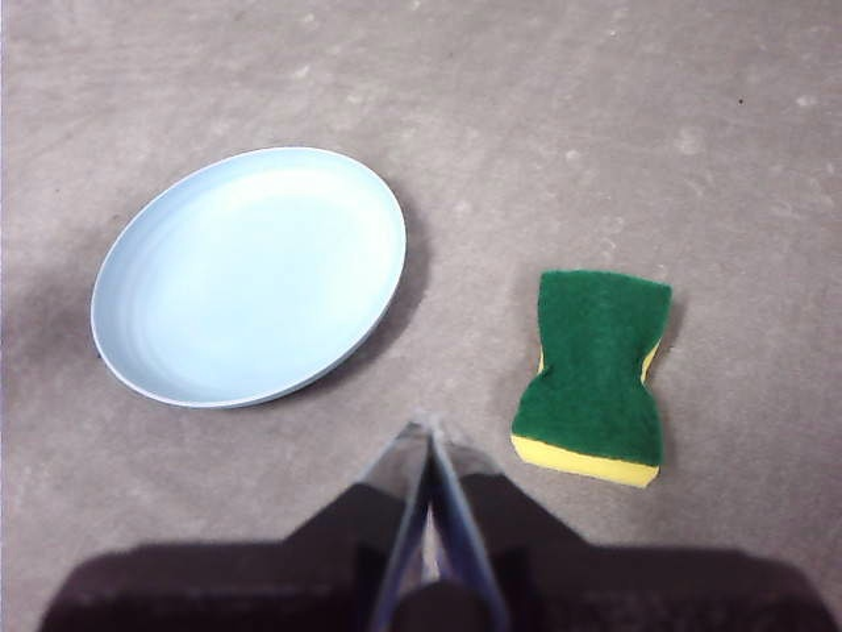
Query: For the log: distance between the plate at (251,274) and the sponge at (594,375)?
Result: Roughly 22.8 cm
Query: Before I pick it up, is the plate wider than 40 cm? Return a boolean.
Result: False
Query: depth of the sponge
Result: Roughly 28.4 cm
